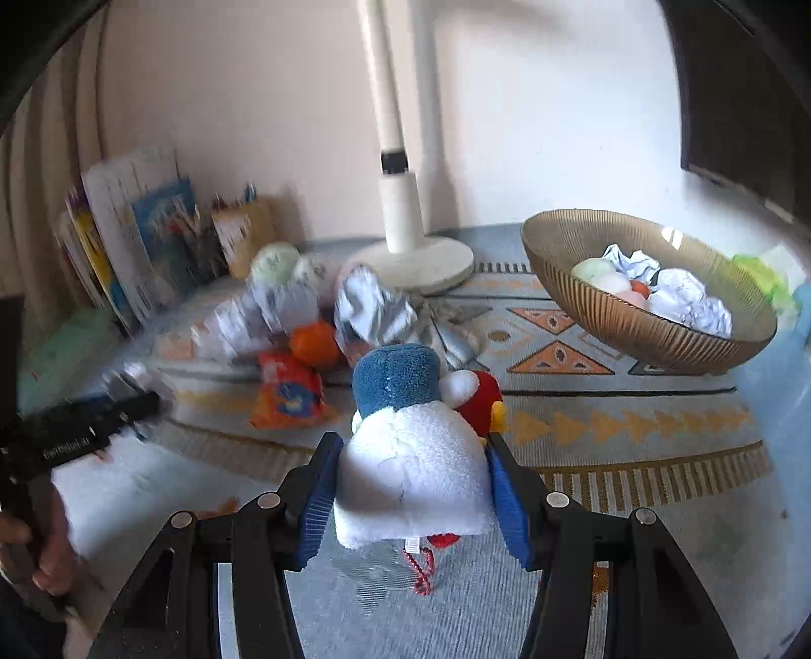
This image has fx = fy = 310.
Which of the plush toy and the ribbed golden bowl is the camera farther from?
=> The ribbed golden bowl.
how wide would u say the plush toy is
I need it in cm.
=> 4.8 cm.
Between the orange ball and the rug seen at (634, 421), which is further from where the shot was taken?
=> The orange ball.
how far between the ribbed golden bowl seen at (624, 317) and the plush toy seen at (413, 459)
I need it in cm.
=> 14.3 cm.
